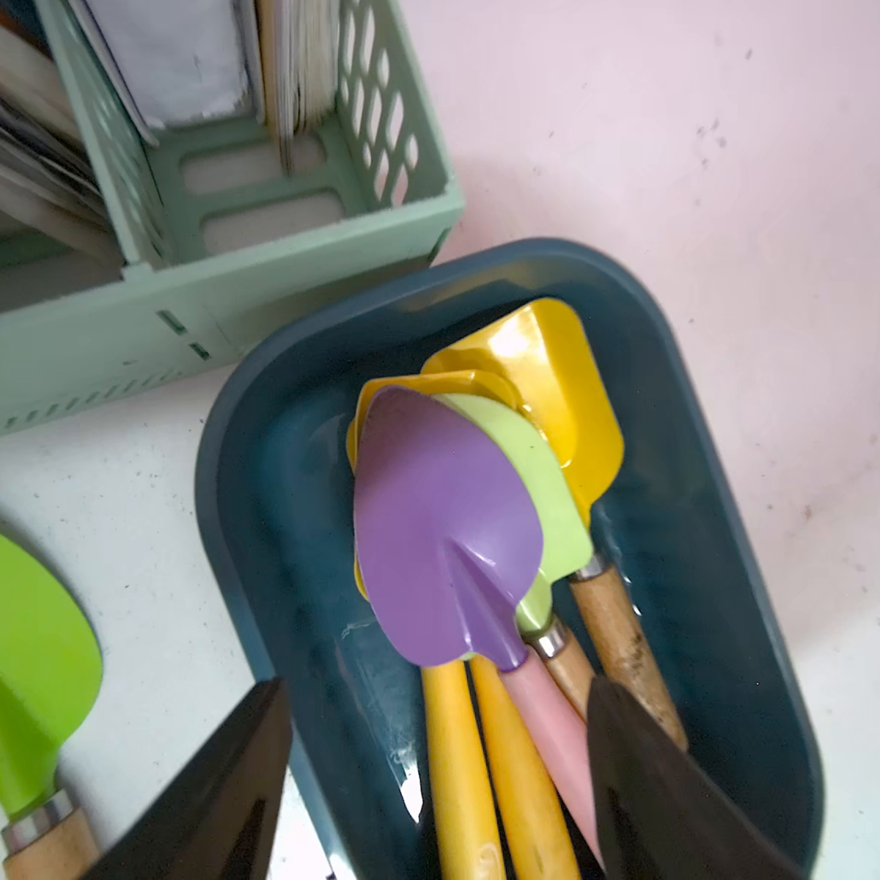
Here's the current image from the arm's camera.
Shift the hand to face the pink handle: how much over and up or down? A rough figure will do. About 4 centimetres to the right and 8 centimetres down.
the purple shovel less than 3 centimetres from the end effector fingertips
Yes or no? No.
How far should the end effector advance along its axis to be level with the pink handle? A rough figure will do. 5 centimetres more.
